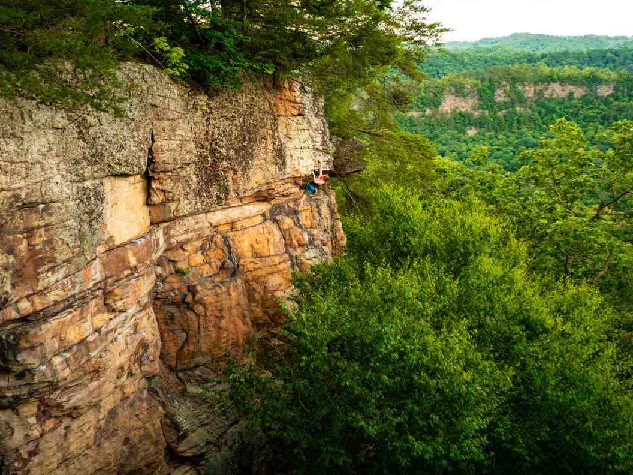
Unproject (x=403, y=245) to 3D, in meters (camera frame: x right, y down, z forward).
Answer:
(2.88, 0.27, 16.41)

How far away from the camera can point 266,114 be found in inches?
538

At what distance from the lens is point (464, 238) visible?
52.6 ft

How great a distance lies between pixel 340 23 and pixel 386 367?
8.56 meters

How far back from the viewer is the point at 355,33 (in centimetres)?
1328

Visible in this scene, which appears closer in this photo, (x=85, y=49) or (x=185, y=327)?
(x=85, y=49)

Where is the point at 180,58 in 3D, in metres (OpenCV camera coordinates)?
(-2.94, -3.87, 10.39)

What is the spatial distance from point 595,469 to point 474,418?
13.2 feet

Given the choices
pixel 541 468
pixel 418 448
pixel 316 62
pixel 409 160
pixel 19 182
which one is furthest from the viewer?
pixel 409 160

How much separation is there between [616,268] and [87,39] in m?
22.0

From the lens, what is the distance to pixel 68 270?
875 centimetres

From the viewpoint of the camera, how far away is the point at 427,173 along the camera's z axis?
20933 millimetres

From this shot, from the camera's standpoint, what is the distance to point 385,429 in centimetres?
950

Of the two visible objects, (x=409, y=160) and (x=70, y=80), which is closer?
(x=70, y=80)

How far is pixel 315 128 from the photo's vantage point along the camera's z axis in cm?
1588

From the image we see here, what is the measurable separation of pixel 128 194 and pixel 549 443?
11.0 metres

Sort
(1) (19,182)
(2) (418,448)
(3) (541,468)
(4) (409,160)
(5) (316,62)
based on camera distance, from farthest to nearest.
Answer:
1. (4) (409,160)
2. (5) (316,62)
3. (3) (541,468)
4. (2) (418,448)
5. (1) (19,182)

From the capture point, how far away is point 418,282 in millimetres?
13609

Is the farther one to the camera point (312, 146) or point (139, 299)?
point (312, 146)

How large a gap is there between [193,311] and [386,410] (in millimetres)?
5427

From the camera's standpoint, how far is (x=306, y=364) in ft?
37.3

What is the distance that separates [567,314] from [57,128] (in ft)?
45.3

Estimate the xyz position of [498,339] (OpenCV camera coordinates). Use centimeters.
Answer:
(466, 261, 1285)
